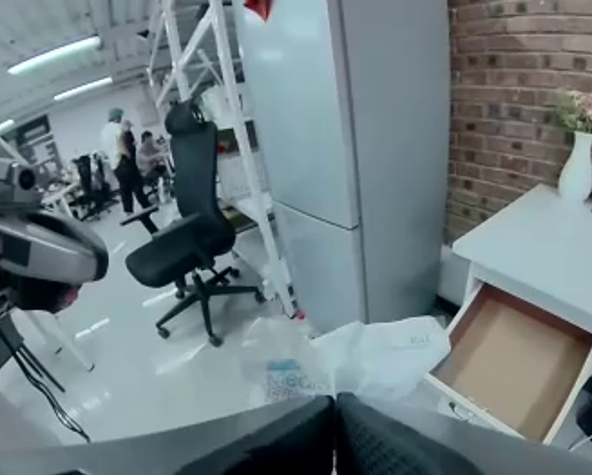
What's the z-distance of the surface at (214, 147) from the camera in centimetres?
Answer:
Approximately 142.0 cm
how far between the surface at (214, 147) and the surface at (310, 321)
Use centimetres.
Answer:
Approximately 106.4 cm
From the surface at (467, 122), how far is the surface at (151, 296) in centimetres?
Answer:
Approximately 237.6 cm
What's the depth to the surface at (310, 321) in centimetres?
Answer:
Approximately 147.3 cm
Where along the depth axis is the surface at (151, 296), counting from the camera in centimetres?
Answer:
Approximately 209.7 cm
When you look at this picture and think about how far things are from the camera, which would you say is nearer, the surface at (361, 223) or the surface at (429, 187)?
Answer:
The surface at (361, 223)
